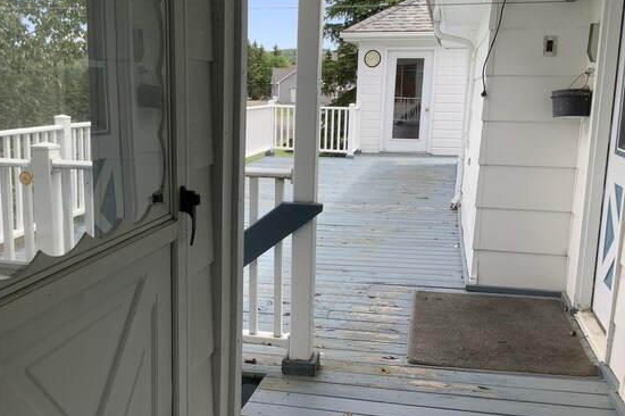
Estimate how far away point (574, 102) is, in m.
3.604
